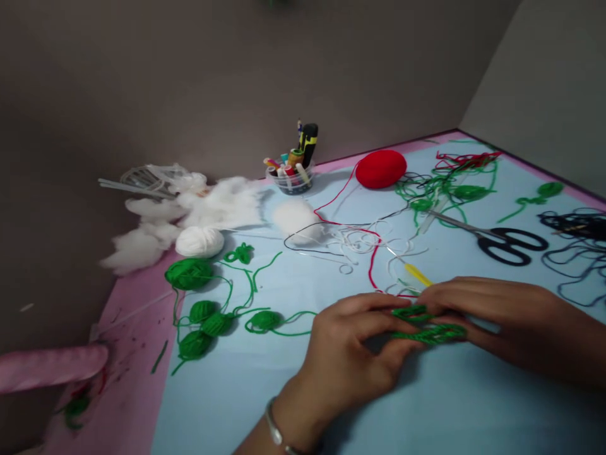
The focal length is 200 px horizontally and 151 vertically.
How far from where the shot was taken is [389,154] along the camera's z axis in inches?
13.77

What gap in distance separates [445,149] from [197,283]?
0.563 meters

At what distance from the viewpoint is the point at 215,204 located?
15.19 inches

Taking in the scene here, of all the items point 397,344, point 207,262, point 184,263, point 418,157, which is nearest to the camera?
point 397,344

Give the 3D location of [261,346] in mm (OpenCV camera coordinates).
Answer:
(-54, 203, 251)

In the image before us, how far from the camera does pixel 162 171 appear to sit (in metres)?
0.381

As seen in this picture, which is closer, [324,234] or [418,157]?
[324,234]

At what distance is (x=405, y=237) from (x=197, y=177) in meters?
0.426

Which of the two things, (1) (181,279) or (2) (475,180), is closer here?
(1) (181,279)

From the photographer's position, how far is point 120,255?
331 mm

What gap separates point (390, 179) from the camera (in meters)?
0.365

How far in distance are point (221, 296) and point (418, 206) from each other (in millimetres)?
365

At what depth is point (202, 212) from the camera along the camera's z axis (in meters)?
0.379

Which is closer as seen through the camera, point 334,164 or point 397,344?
point 397,344

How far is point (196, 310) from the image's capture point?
0.267m

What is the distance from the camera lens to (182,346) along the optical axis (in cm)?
23.9

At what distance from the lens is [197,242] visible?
31.1 cm

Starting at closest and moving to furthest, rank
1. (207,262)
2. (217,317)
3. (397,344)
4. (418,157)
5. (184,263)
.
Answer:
(397,344)
(217,317)
(184,263)
(207,262)
(418,157)

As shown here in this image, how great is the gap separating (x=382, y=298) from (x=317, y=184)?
32.9 cm

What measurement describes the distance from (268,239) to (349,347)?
25.0 cm

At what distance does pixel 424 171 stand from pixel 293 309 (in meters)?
0.401

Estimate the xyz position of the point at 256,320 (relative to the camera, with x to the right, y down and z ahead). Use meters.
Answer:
(-0.059, 0.157, 0.248)

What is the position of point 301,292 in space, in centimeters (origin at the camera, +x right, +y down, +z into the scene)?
(-0.4, 12.4, 28.6)
